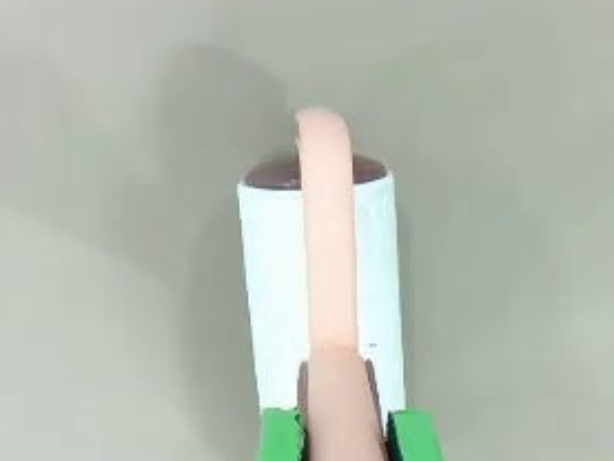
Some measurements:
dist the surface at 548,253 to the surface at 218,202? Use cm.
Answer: 11.5 centimeters
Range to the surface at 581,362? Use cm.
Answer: 28.2 centimeters
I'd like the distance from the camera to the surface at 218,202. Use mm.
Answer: 256 millimeters
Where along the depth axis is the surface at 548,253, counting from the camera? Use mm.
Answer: 272 millimeters
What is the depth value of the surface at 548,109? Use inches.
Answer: 10.3 inches
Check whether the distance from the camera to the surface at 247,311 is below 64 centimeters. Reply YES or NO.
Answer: YES
